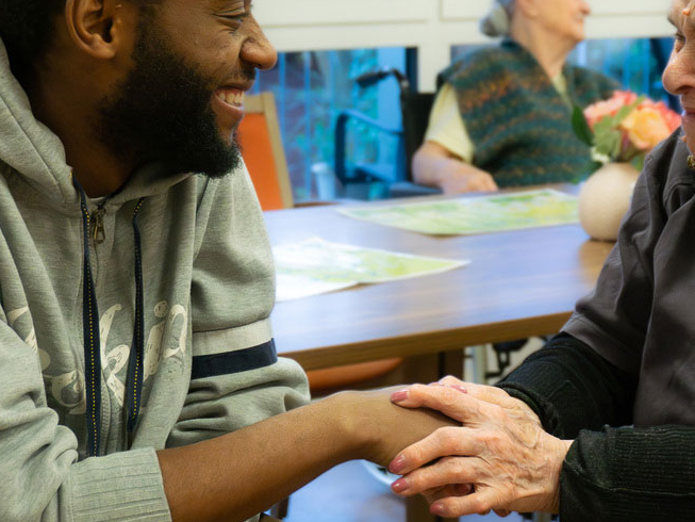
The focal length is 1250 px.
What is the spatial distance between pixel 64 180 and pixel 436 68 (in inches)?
122

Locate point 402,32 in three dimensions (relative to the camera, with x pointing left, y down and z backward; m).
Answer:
(-0.18, -0.76, -4.15)

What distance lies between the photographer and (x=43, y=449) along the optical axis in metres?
1.17

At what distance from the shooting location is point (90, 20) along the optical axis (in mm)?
1234

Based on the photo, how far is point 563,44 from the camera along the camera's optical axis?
3.75 metres

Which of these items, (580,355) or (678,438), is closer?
(678,438)

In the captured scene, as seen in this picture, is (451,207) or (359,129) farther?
(359,129)

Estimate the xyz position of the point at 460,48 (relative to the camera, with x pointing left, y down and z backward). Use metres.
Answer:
(-0.39, -0.73, -4.28)

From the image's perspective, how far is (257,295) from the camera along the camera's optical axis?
1.44 m

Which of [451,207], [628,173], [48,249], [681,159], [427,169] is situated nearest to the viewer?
[48,249]

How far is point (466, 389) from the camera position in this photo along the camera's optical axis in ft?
4.96

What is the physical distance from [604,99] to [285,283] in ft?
6.40

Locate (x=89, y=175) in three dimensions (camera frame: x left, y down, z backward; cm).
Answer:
(27, -9, -133)

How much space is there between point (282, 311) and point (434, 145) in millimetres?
1749

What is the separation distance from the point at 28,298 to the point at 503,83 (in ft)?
8.41

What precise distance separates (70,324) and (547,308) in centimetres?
89

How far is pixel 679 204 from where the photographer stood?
5.05 ft

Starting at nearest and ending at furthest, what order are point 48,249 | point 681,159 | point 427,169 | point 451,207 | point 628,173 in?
point 48,249 < point 681,159 < point 628,173 < point 451,207 < point 427,169

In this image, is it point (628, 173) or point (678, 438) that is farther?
point (628, 173)

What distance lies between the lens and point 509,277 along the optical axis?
2159 mm

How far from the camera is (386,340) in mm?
1798

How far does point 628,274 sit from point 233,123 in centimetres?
56

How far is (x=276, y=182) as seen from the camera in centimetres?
322
